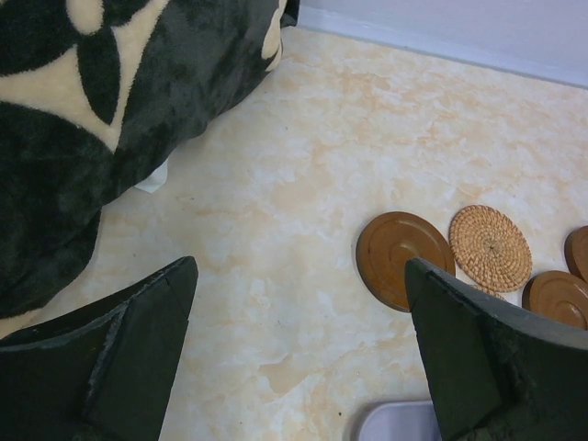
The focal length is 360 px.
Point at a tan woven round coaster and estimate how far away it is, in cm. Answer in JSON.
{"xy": [491, 250], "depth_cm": 41.0}
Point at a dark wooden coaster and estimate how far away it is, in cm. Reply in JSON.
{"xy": [397, 238], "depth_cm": 38.4}
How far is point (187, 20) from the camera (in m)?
0.227
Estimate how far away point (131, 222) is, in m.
0.331
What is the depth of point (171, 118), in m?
0.267
